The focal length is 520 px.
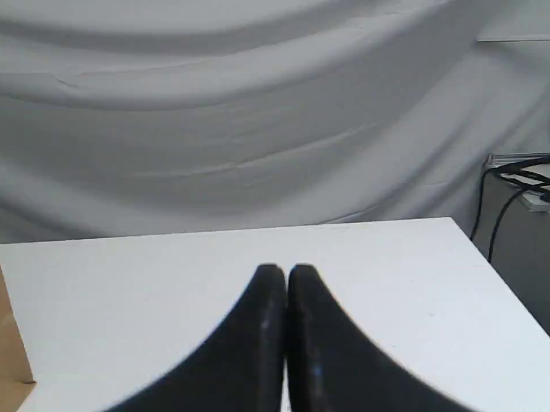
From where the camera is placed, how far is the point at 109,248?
2.240 ft

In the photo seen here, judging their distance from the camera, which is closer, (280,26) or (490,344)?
(490,344)

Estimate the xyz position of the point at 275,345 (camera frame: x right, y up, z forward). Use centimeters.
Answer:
(0.0, -2.2, 8.4)

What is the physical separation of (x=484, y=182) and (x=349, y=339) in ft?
4.42

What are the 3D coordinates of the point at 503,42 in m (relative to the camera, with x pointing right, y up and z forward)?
(0.525, 0.378, 1.178)

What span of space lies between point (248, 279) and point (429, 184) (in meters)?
0.86

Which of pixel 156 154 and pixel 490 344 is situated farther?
pixel 156 154

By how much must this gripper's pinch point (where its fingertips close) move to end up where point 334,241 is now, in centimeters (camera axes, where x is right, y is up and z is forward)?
(7.3, -2.3, 54.0)

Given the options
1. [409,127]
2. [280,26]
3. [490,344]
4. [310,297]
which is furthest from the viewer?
[409,127]

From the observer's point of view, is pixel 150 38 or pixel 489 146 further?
pixel 489 146

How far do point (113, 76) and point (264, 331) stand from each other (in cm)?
111.1

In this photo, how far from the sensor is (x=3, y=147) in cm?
116.6

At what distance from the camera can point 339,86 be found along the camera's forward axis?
3.775 ft

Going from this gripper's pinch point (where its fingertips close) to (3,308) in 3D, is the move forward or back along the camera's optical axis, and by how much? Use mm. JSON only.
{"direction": "forward", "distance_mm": 291}

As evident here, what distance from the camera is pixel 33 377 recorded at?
0.46 meters

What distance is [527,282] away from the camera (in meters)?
1.11

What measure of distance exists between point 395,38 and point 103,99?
0.64m

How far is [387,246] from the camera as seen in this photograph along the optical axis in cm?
64.1

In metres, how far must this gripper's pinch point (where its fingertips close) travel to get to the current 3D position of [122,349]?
0.41

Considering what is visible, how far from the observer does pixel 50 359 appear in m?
0.48

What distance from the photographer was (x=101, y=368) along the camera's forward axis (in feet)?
1.54

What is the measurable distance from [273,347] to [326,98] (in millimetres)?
1119

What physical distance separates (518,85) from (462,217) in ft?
1.20

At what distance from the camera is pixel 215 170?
1231mm

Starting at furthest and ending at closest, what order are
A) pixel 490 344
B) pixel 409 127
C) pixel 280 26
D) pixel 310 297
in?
pixel 409 127, pixel 280 26, pixel 490 344, pixel 310 297

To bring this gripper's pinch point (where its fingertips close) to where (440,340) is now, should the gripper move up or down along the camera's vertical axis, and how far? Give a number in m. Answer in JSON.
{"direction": "down", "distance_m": 0.097}

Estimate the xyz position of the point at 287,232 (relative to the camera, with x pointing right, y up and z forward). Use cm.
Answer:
(1.6, -3.5, 69.5)
